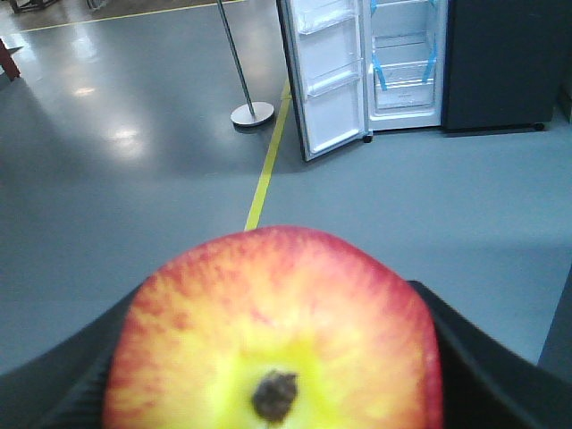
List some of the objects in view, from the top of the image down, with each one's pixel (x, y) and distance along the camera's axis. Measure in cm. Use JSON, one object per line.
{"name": "black cabinet", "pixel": [505, 63], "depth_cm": 191.9}
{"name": "open white refrigerator", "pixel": [357, 69], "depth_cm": 198.8}
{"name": "metal pole stand", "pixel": [251, 113], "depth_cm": 266.2}

